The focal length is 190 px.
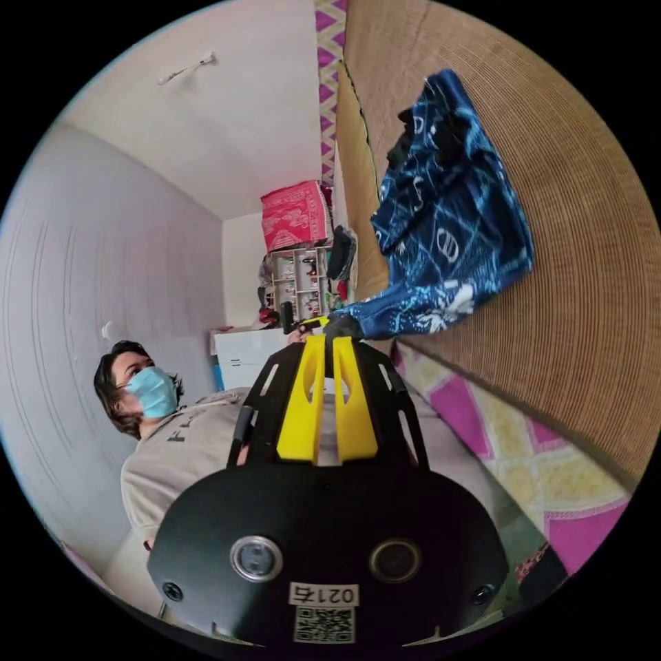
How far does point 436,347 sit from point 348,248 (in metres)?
0.833

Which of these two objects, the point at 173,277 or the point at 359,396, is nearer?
the point at 359,396

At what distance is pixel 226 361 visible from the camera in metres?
2.442

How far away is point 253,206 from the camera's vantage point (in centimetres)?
228.9

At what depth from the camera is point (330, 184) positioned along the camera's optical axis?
6.452 ft

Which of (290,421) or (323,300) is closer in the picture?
(290,421)

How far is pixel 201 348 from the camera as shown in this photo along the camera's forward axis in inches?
89.55

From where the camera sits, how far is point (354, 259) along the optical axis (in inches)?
42.72

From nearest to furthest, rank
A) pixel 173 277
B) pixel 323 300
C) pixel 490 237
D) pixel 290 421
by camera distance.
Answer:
1. pixel 290 421
2. pixel 490 237
3. pixel 173 277
4. pixel 323 300

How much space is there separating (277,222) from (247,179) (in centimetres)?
65.6

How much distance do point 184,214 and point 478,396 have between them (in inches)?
117.17

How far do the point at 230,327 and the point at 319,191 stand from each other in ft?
7.697

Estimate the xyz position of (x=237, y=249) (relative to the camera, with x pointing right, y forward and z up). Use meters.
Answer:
(-1.484, 2.620, 1.330)

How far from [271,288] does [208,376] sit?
153.5cm

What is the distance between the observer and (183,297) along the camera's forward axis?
1.919 metres

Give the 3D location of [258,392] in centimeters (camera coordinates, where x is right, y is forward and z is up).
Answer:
(-3.3, 8.0, -2.5)

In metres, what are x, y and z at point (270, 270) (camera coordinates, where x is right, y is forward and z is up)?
(-0.859, 2.477, 0.892)

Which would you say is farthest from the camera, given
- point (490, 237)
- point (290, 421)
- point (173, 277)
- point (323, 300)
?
point (323, 300)

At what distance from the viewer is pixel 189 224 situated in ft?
5.985

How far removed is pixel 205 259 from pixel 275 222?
1.146 metres

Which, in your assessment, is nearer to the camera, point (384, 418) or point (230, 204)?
point (384, 418)

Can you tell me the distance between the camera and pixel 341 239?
102.1 cm

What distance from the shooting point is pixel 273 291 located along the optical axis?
2.551m
